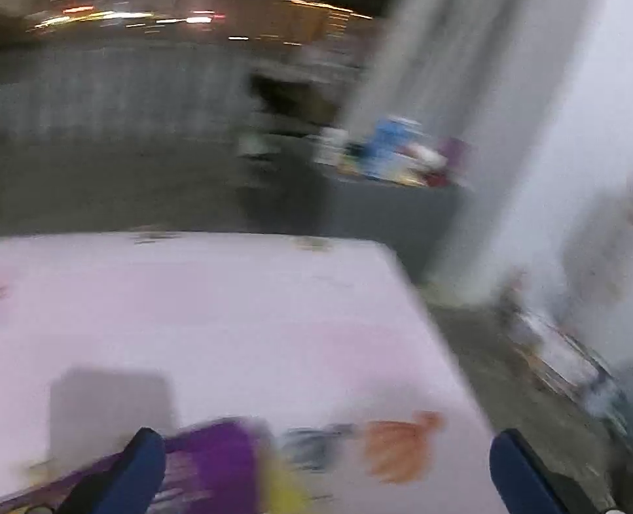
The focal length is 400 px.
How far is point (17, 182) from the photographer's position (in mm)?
1445

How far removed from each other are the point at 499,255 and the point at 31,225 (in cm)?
173.8

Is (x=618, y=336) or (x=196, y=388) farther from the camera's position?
(x=618, y=336)

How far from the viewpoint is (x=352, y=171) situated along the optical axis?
1088 mm

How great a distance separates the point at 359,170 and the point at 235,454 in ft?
3.15

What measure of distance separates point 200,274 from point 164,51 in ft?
6.47

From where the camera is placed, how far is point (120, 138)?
2.02m

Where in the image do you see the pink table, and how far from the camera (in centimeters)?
[192, 329], 34.6 centimeters

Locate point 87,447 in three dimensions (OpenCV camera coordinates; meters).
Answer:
(-0.160, 0.124, 0.222)

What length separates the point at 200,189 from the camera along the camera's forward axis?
1.74 meters

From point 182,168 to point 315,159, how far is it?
40.82 inches

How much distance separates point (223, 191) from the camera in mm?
1783

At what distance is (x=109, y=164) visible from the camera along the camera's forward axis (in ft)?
5.80

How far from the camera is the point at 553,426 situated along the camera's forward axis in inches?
40.49

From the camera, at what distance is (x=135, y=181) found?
167.7 centimetres

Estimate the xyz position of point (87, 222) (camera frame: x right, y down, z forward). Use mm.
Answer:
(-851, -161, 1338)

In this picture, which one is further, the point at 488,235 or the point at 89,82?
the point at 89,82

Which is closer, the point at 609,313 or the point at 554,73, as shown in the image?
the point at 554,73
